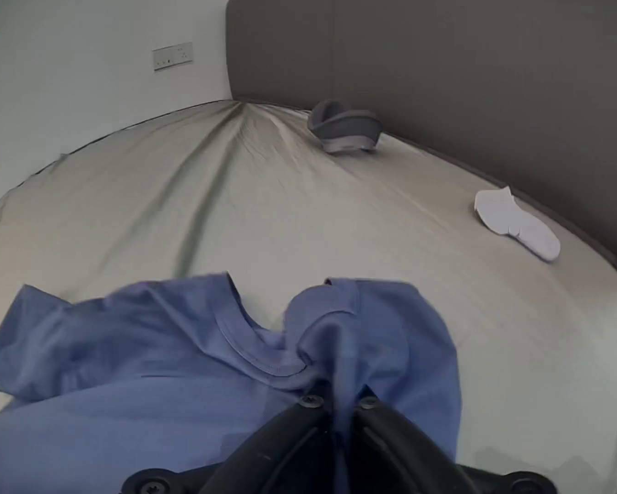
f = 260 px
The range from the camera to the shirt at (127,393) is 138 millimeters.
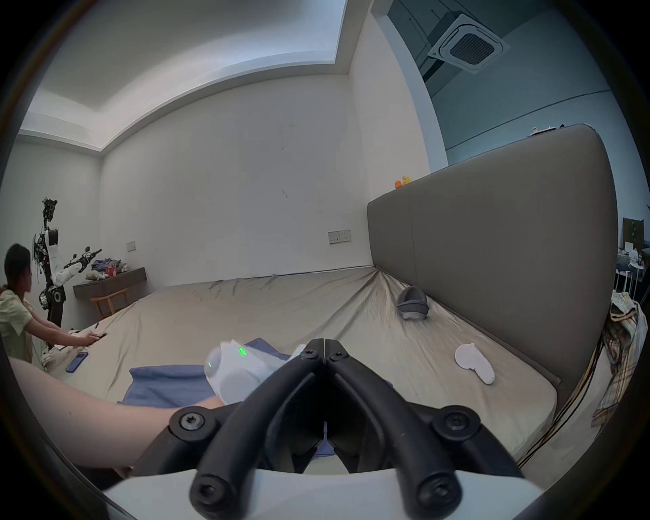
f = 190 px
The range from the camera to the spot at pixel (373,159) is 1270 millimeters.
